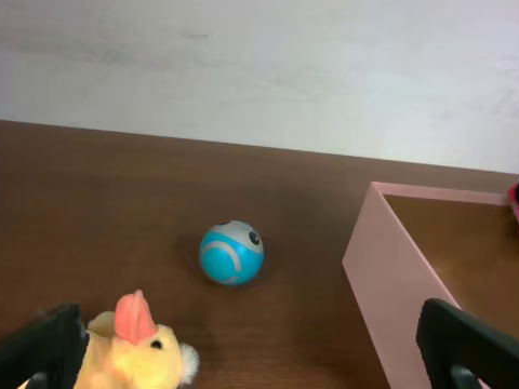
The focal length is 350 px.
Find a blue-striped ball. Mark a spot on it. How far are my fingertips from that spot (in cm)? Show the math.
Where the fingertips would meet: pixel (252, 319), depth ≈ 9.5 cm
Blue-striped ball: pixel (230, 253), depth ≈ 29.7 cm
Ahead = object depth - fingertip depth = 29.7 - 9.5 = 20.2 cm
Right of the fingertips ≈ -2.0 cm
Down from the fingertips ≈ 1.5 cm
Total distance = √(ahead² + right² + down²) = √(20.2² + (-2.0)² + 1.5²) = 20.4 cm
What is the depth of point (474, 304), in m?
0.341
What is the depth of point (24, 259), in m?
0.320
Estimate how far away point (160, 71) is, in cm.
55.5
